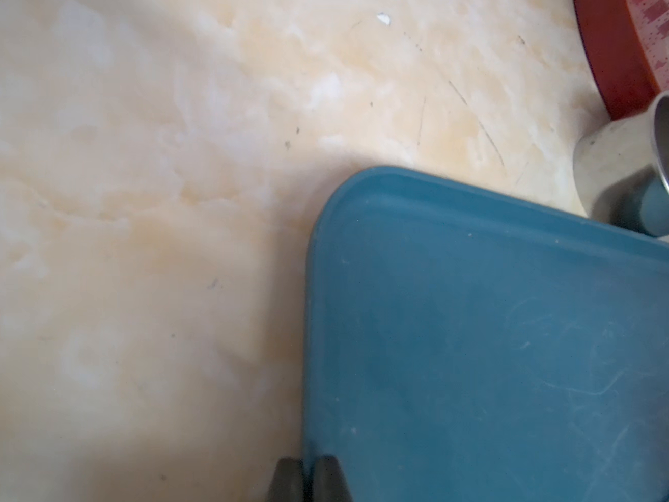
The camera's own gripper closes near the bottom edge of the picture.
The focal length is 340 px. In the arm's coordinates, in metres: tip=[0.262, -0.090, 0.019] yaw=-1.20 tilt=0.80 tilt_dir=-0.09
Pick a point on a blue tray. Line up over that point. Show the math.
Blue tray: at (548, 365)
Where the gripper would land: (304, 478)
Gap right in the image ≈ 0.108 m
Gap up in the image ≈ 0.029 m
Image right, in the arm's axes = (cos(yaw), sin(yaw)) = (cos(-1.20), sin(-1.20)) = (0.362, -0.932)
Image up, in the arm's axes = (-sin(yaw), cos(yaw)) = (0.932, 0.362)
Move = gap right · image right + gap up · image up = 0.108 · (0.362, -0.932) + 0.029 · (0.932, 0.362) = (0.066, -0.090) m
Target = tip + move = (0.262, -0.090) + (0.066, -0.090) = (0.328, -0.180) m
Length of the move = √(0.066² + (-0.090)²) = 0.112 m
Lined up before moving (within 0.02 m)? 0.112 ≥ 0.02, so no
